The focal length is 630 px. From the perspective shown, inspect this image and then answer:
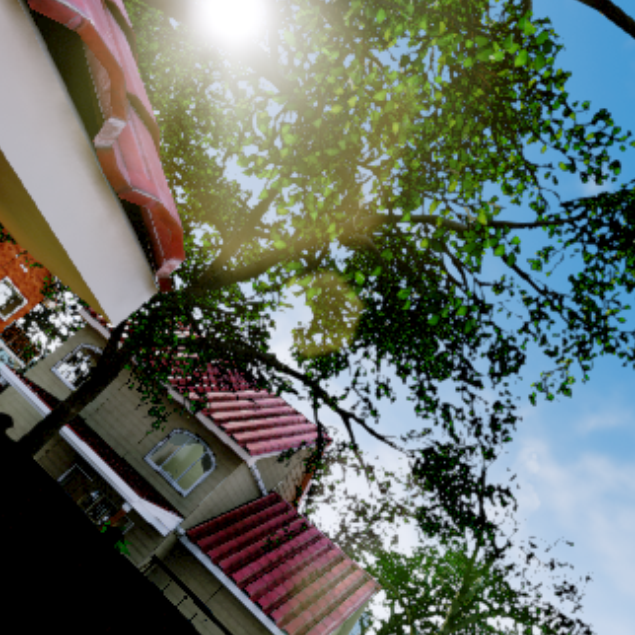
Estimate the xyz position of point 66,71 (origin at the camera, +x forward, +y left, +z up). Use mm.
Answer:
(2366, 873, 834)

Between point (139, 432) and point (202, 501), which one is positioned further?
point (139, 432)

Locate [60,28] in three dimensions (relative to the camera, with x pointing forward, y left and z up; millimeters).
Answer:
(2568, 961, 1059)

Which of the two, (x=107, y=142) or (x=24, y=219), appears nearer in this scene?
(x=107, y=142)

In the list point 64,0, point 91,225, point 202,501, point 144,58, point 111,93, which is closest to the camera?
point 64,0

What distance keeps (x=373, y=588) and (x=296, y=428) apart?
245 inches

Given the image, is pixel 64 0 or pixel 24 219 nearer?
pixel 64 0

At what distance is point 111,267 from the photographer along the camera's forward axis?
2.06 metres

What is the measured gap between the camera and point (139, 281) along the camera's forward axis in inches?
86.0

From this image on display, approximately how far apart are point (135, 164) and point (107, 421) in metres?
20.1

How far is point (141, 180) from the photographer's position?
196cm

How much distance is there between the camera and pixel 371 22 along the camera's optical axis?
33.6 feet

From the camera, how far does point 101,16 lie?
1.68 metres

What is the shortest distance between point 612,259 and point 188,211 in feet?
37.8

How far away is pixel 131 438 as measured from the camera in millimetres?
20284

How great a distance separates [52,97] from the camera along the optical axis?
1623mm

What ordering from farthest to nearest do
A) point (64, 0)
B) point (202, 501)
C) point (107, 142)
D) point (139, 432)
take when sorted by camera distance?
point (139, 432) → point (202, 501) → point (107, 142) → point (64, 0)

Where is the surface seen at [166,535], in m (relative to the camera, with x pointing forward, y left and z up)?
(18.37, 4.49, -6.61)

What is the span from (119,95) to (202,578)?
19.2 meters

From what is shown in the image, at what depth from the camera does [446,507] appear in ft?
44.1

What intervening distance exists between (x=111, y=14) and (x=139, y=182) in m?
0.99

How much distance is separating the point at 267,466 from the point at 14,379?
8278 mm

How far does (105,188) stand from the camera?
1.88 metres
